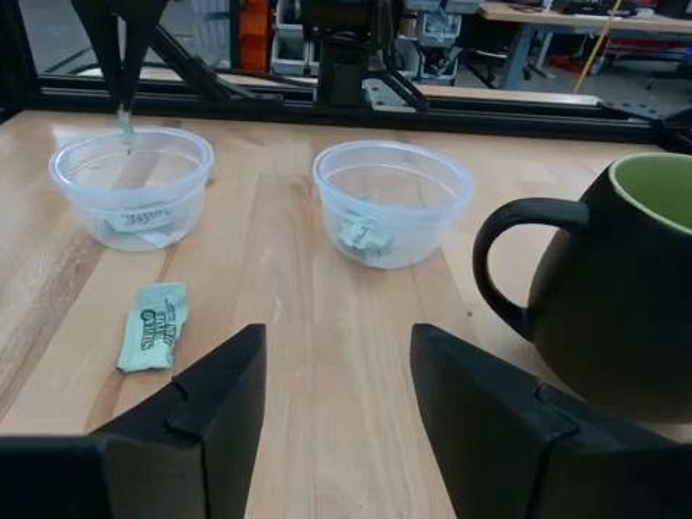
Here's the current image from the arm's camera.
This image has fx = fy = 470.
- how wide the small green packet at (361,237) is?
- 1.3 inches
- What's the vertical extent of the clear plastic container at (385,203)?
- 2.0 inches
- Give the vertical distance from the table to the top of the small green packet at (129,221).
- 1.2 inches
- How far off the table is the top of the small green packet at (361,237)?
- 1.4 inches
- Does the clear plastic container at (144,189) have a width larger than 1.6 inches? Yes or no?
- yes
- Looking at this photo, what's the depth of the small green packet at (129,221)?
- 11.6 inches
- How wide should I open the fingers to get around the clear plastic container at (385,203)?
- 3.5 inches
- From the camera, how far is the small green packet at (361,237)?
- 11.7 inches
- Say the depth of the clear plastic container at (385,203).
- 14.2 inches
